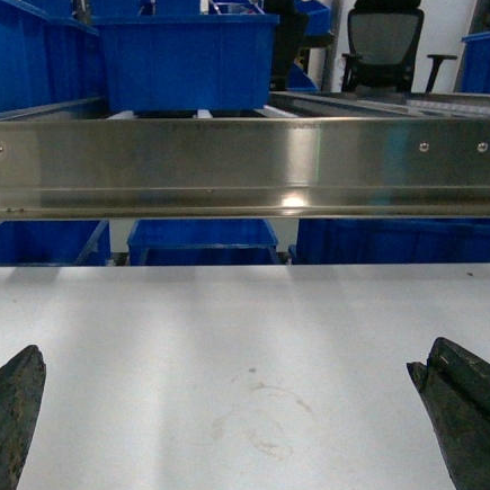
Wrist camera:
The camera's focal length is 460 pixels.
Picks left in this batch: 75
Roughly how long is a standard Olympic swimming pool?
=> An Olympic swimming pool is 50 metres long.
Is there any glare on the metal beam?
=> Yes, a bright reflection.
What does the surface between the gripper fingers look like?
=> Flat, whitish, with faint scuffs.
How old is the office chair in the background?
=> Can't tell from the photo.
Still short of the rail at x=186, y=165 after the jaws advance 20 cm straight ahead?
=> yes
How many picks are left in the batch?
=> There are 75 picks left in the batch.
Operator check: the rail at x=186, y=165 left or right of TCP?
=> left
